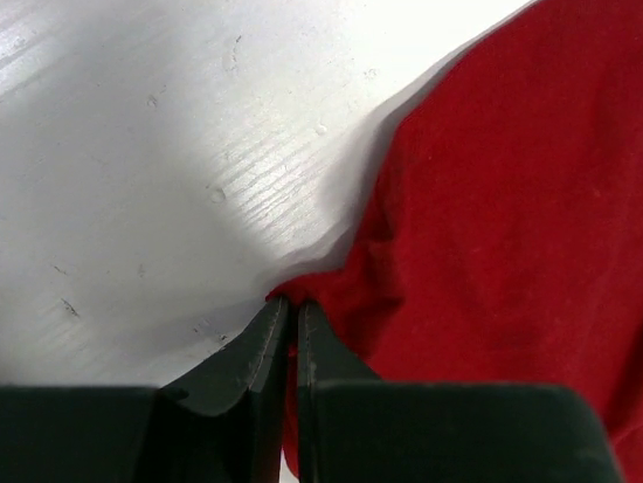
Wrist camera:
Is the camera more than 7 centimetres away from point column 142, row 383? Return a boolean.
True
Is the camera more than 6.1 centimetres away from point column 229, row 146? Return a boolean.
True
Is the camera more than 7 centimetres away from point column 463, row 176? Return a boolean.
True
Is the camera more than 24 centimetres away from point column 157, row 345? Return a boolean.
False
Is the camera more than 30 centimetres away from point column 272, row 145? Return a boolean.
False
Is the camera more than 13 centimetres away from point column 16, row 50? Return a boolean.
False
